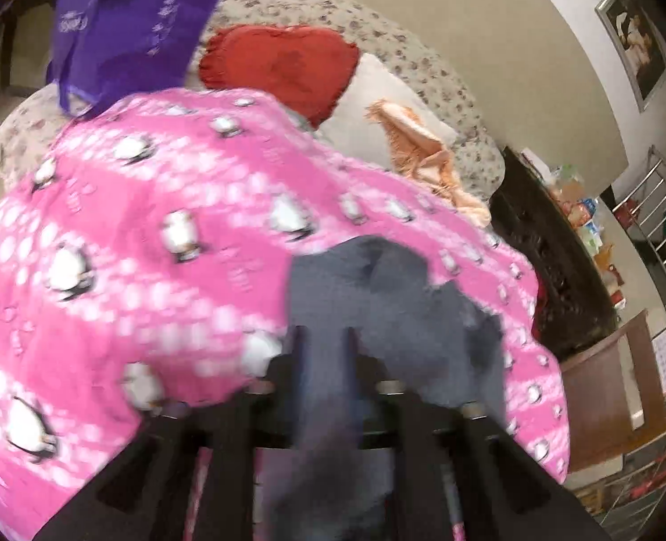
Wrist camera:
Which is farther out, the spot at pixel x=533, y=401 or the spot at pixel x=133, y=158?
Of the spot at pixel x=533, y=401 and the spot at pixel x=133, y=158, the camera is farther from the spot at pixel x=533, y=401.
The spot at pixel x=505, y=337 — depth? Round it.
The camera is separated from the spot at pixel x=505, y=337 by 46 cm.
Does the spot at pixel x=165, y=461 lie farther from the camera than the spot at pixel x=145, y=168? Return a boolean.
false
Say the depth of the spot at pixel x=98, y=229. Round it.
From the viewpoint of this photo, the spot at pixel x=98, y=229 is 18 cm away.
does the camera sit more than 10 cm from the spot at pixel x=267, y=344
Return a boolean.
true
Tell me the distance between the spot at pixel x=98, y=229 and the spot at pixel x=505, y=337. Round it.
From the spot at pixel x=98, y=229 to the spot at pixel x=505, y=337 it is 64 cm.
